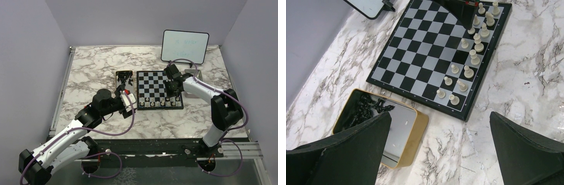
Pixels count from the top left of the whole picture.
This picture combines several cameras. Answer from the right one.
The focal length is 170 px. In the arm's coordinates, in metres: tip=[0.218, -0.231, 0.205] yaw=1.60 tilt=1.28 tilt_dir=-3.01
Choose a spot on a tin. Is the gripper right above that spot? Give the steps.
Tin: pixel (413, 127)
Going straight down, the gripper lands at: (475, 140)
Offset right in the image ≈ -0.105 m
Offset up in the image ≈ 0.023 m
Image right, in the arm's axes = (cos(yaw), sin(yaw)) = (cos(1.60), sin(1.60)) = (-0.029, 1.000)
Image up, in the arm's axes = (-sin(yaw), cos(yaw)) = (-1.000, -0.029)
Move = offset right × image right + offset up × image up = -0.105 × (-0.029, 1.000) + 0.023 × (-1.000, -0.029) = (-0.020, -0.106) m
Goal = tip + move = (0.218, -0.231) + (-0.020, -0.106) = (0.198, -0.337) m
Distance to move = √((-0.020)² + (-0.106)²) = 0.108 m
Lined up (within 0.02 m)? 0.108 ≥ 0.02, so no
